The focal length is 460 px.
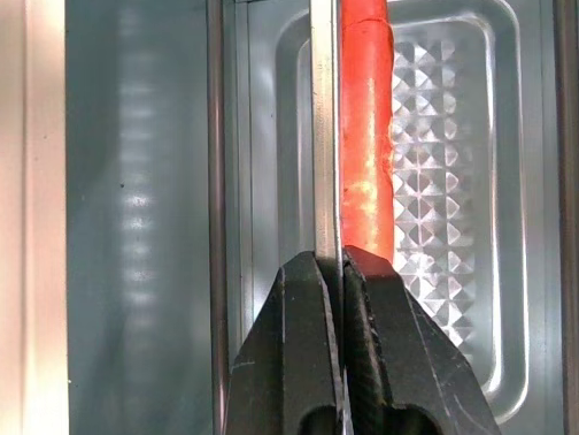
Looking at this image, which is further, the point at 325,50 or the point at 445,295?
the point at 445,295

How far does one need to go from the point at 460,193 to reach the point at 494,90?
0.233 ft

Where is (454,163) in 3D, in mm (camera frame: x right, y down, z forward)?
(110, -35, 305)

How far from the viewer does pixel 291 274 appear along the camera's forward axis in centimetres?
7.9

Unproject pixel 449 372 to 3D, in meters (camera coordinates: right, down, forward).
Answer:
(0.022, 0.021, 0.063)

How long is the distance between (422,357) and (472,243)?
259 mm

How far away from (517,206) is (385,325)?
0.858ft

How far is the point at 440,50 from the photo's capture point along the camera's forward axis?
30.8 centimetres

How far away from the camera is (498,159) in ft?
0.98

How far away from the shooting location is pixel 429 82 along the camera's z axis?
1.014 feet

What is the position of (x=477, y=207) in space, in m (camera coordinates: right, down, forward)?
(0.124, -0.006, 0.302)

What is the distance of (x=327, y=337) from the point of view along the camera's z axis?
0.07m

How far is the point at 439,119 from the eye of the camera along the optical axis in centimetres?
30.7

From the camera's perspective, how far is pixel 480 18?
0.985ft

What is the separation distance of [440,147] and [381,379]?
0.887ft

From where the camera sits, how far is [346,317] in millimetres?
79

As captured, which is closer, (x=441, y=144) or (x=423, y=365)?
(x=423, y=365)

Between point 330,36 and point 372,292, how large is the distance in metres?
0.05

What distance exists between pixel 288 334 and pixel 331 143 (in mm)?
37

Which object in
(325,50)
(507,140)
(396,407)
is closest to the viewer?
(396,407)

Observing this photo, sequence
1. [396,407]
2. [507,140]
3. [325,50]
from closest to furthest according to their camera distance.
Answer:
1. [396,407]
2. [325,50]
3. [507,140]

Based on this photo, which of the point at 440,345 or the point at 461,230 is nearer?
the point at 440,345

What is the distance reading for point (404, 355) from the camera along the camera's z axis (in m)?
0.06
